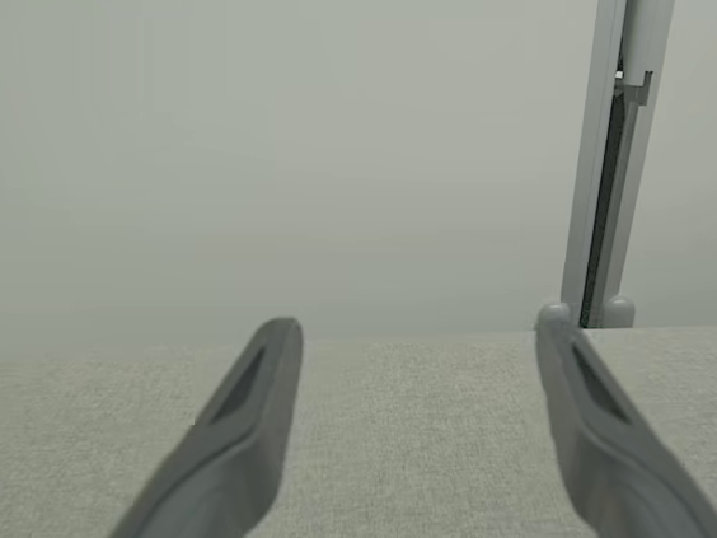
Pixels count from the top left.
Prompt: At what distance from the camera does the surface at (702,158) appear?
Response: roughly 26.1 inches

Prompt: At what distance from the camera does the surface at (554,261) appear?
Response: roughly 27.8 inches

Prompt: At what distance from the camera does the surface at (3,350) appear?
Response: roughly 29.2 inches

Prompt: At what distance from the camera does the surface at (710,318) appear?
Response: roughly 29.2 inches

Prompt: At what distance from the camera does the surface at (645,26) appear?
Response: roughly 24.0 inches

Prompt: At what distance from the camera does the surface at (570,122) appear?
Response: roughly 25.3 inches

